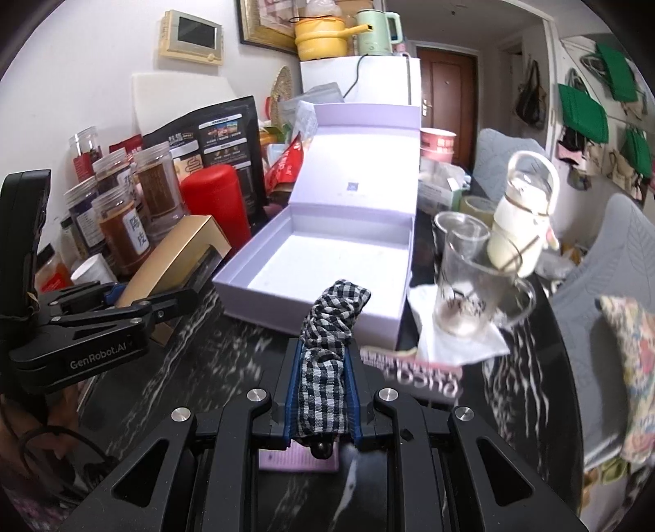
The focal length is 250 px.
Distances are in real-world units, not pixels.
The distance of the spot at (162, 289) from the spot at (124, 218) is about 7.3 in.
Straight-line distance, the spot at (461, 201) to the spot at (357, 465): 19.5 in.
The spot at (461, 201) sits 17.6 in from the camera.
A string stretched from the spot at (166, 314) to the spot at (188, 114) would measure 17.0 in.
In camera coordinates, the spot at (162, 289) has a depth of 5.9 in.
